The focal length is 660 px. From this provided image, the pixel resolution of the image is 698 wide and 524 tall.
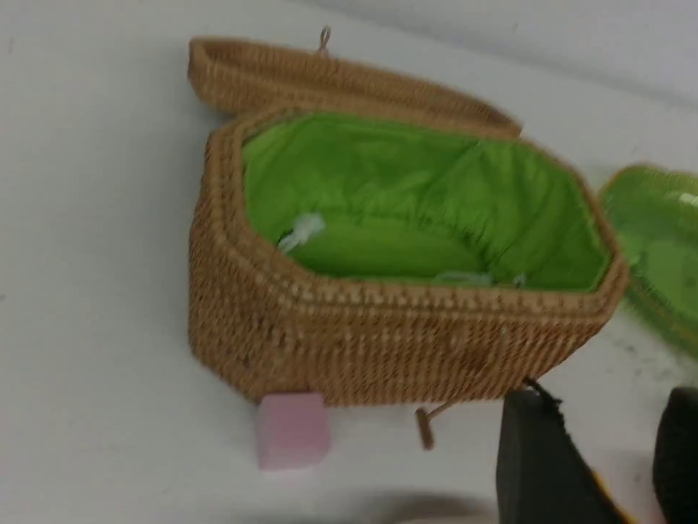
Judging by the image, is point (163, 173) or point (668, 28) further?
point (668, 28)

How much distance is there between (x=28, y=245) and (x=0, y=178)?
0.060m

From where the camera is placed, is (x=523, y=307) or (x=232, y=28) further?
(x=232, y=28)

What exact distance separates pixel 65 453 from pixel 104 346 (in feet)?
0.225

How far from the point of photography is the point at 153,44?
23.00 inches

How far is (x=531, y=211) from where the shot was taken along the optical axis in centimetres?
47.8

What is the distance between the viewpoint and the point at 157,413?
1.278ft

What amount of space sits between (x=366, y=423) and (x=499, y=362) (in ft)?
0.313

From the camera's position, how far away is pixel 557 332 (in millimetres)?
384

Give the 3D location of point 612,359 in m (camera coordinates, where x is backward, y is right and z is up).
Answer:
(-0.530, 0.212, -0.078)

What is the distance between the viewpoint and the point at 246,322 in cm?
35.9

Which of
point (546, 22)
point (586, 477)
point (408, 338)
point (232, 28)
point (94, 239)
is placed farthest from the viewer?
point (546, 22)

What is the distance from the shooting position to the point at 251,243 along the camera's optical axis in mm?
330

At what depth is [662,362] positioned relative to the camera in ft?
1.787

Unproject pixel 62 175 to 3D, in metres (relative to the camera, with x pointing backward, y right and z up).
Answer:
(-0.471, -0.204, 0.062)

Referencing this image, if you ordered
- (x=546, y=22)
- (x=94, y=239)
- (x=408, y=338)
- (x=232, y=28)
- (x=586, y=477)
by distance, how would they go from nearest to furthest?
(x=586, y=477) < (x=408, y=338) < (x=94, y=239) < (x=232, y=28) < (x=546, y=22)

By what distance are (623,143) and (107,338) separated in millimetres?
577

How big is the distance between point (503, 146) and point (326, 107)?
13.0 cm

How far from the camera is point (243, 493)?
14.86 inches

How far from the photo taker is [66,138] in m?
0.491

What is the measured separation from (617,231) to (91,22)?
0.506 meters

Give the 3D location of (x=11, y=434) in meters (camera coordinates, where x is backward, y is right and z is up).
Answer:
(-0.358, -0.183, -0.094)
